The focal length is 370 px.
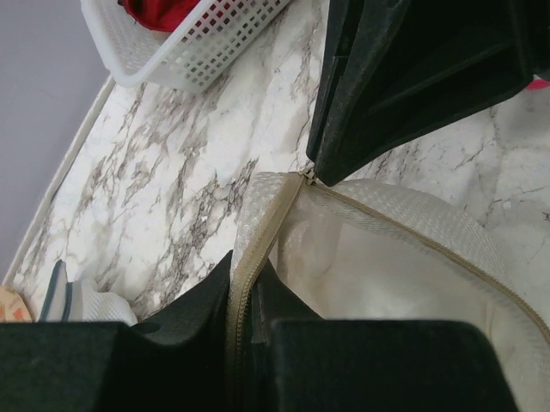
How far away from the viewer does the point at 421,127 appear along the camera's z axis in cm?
14.3

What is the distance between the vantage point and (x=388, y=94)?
0.424ft

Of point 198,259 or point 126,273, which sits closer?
point 198,259

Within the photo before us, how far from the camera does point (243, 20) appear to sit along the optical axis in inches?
15.82

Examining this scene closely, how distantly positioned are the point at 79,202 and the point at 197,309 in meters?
0.553

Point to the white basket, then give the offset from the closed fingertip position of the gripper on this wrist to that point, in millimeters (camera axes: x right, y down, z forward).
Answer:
(179, 60), offset (-89, -174, 242)

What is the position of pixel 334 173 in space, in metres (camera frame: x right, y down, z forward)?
(0.024, -0.013, 0.153)

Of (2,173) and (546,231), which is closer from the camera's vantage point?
(546,231)

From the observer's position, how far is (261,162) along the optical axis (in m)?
0.400

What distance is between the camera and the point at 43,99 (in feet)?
1.812

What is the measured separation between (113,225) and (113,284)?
81 mm

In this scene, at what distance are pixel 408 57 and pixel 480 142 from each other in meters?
0.210

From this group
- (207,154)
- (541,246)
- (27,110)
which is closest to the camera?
(541,246)

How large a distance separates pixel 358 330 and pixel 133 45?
0.495 m

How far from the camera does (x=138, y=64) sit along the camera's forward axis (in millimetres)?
415

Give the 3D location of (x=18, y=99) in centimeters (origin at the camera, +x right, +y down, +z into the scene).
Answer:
(-37.6, -15.6, 53.0)

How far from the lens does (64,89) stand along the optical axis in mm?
568

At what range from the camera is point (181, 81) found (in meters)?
0.420
